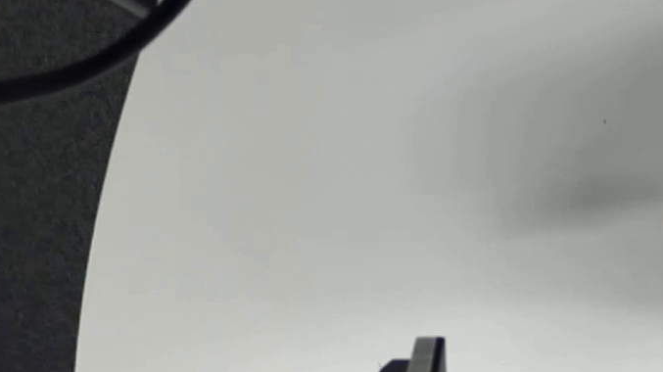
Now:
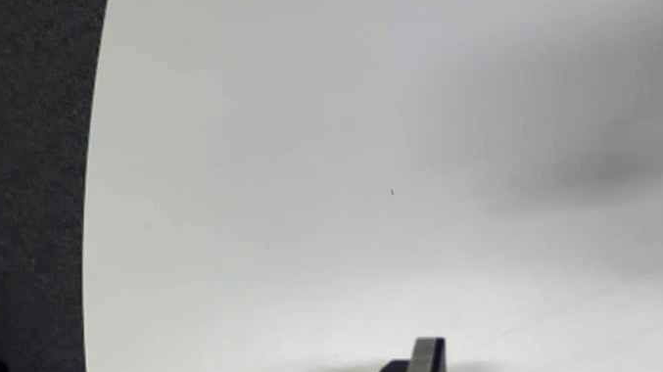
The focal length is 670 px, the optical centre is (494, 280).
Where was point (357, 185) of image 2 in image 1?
[349, 351]
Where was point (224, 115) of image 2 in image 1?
[221, 270]
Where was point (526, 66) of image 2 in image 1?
[512, 264]
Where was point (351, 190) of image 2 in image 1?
[342, 355]
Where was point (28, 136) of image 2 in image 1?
[22, 193]
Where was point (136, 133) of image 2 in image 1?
[134, 276]
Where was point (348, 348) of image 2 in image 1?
out of view
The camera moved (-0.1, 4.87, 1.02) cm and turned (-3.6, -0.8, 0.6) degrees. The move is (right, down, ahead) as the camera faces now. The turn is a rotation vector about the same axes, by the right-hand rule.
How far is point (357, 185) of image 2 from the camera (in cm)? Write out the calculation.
Match in image 1: (349, 351)
Lens distortion: small
Corrected for the turn = (349, 351) rotated by (3.6, 0.8, -0.6) degrees = (360, 310)
Parallax in y = 310 − 185 = 125 px
Pixels from centre = 310 − 280 = 30 px
Depth = (focal length × move down − pixels from centre × move ahead) / parallax = (670 × 4.87 − 30 × 1.02) / 125 = (3262.9 − 30.6) / 125 = 3232.3 / 125 = 25.9 cm
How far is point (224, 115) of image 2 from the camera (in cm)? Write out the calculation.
Match in image 1: (221, 270)
Lens distortion: small
Corrected for the turn = (221, 270) rotated by (3.6, 0.8, -0.6) degrees = (231, 231)
Parallax in y = 231 − 115 = 116 px
Pixels from centre = 231 − 280 = -49 px
Depth = (focal length × move down − pixels from centre × move ahead) / parallax = (670 × 4.87 − (-49) × 1.02) / 116 = (3262.9 − (-49.98)) / 116 = 3312.88 / 116 = 28.6 cm
